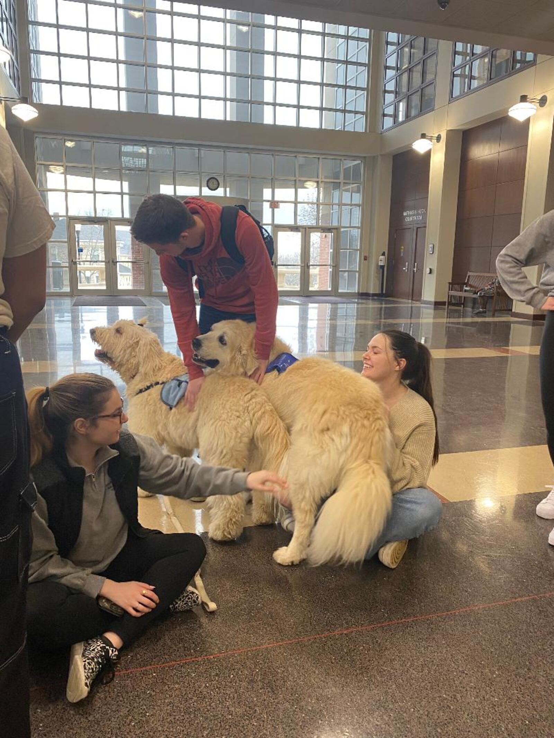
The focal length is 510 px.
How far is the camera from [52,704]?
1573mm

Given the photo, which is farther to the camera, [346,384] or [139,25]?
[139,25]

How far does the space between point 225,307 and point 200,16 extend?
19111 millimetres

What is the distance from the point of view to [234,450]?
100 inches

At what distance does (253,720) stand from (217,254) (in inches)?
79.8

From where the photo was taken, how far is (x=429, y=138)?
1582 cm

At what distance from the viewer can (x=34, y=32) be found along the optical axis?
16609 millimetres

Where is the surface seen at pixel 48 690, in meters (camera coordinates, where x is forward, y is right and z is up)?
(1.62, -0.72, -1.02)

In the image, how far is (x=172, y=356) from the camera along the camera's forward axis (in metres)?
3.07

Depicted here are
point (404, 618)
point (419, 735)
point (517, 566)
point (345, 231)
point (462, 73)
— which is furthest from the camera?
point (345, 231)

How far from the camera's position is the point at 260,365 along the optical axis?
2682 mm

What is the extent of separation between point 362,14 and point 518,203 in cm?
740

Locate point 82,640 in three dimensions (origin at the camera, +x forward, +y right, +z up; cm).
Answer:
(170, -64, -90)

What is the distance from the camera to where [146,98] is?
17.8m

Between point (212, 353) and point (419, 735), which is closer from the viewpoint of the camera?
point (419, 735)

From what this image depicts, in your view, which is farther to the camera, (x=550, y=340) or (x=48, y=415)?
(x=550, y=340)

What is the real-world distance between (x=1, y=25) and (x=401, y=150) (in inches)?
507

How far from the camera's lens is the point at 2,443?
3.47ft

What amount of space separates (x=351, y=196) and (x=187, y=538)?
64.7 feet

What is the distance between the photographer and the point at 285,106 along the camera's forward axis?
1889 centimetres

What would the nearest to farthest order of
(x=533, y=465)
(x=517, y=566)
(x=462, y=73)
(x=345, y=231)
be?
(x=517, y=566) < (x=533, y=465) < (x=462, y=73) < (x=345, y=231)

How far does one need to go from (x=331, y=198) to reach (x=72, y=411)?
19.9 m

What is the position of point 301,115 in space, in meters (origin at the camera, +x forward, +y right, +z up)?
(19.16, 0.91, 9.47)
